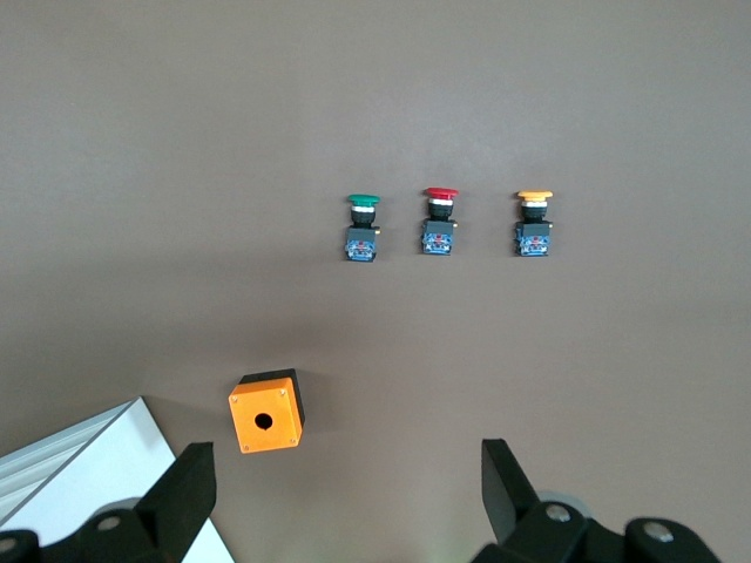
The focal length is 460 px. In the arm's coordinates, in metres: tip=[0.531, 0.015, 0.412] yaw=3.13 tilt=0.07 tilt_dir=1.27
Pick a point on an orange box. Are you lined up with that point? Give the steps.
Orange box: at (264, 401)
Spot straight below the gripper: (372, 270)
Gap right in the picture ≈ -0.128 m
Gap up in the picture ≈ -0.146 m
Picture right, in the arm's axes = (cos(yaw), sin(yaw)) = (cos(3.13), sin(3.13)) = (-1.000, 0.012)
Picture up, in the arm's axes = (-sin(yaw), cos(yaw)) = (-0.012, -1.000)
Move = gap right · picture right + gap up · picture up = -0.128 · (-1.000, 0.012) + (-0.146) · (-0.012, -1.000) = (0.130, 0.144) m
Target = tip + move = (0.531, 0.015) + (0.130, 0.144) = (0.661, 0.159) m
Distance to move = √(0.130² + 0.144²) = 0.194 m
Lined up (within 0.02 m)? 0.194 ≥ 0.02, so no
